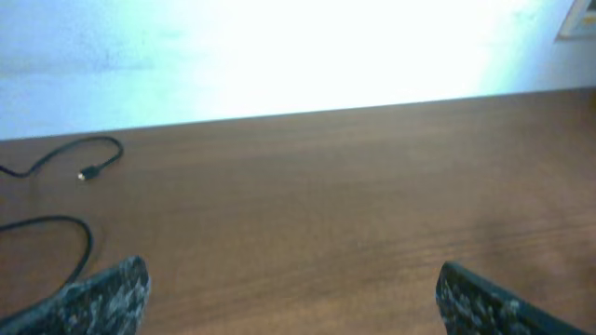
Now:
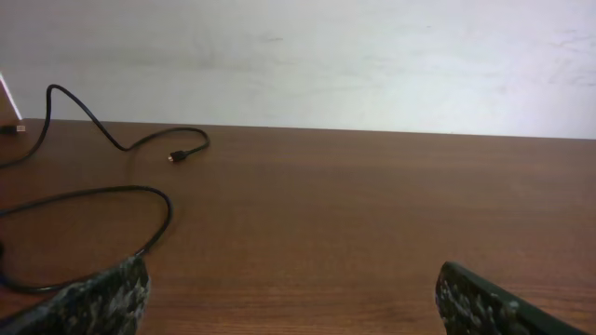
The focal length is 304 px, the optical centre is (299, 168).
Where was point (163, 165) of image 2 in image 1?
[72, 184]
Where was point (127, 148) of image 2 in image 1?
[25, 173]
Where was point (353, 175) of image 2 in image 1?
[271, 164]
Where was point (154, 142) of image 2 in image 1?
[57, 160]
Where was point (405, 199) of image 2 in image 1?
[319, 181]
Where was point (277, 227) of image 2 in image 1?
[203, 231]
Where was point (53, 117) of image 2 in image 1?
out of view
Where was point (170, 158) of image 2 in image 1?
[81, 176]
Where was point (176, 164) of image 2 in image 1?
[88, 181]
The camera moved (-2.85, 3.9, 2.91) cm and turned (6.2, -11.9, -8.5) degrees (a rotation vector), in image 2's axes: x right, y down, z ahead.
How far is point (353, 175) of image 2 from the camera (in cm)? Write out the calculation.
In image 1: (271, 164)
Lens distortion: small
With the camera's turn undone = (271, 164) rotated by (-6.2, 11.9, 8.5) degrees = (333, 198)
Disparity in y = 198 - 175 = 23 px
Pixels from centre = 198 - 168 = 30 px
Depth = (focal length · move down - pixels from centre · move ahead) / disparity = (304 · 3.9 - 30 · 2.91) / 23 = (1185.6 - 87.3) / 23 = 1098.3 / 23 = 47.8 cm
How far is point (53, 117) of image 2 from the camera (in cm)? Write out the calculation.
In image 1: out of view, so can't triangulate
Estimated depth ≈ 62.1 cm
